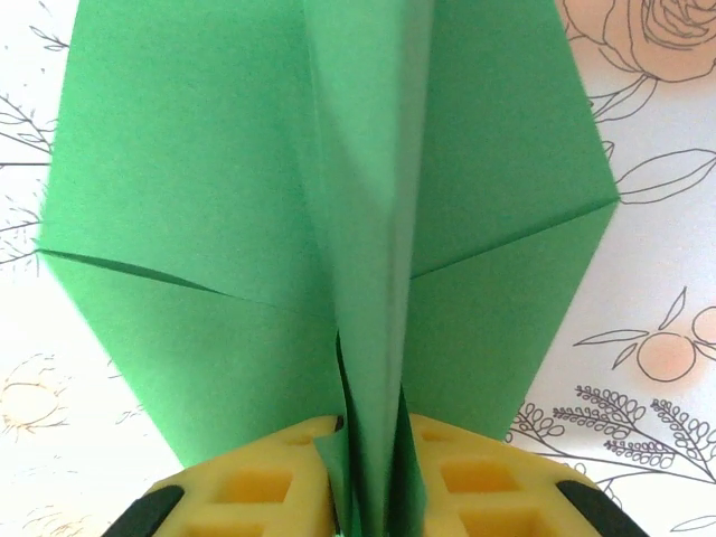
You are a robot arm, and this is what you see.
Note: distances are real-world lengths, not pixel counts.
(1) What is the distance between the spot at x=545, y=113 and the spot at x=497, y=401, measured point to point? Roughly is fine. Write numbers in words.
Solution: Six centimetres.
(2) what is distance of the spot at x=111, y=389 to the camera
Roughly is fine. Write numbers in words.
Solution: Ten centimetres.
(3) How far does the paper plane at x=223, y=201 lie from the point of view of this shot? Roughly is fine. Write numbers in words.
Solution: Nine centimetres.
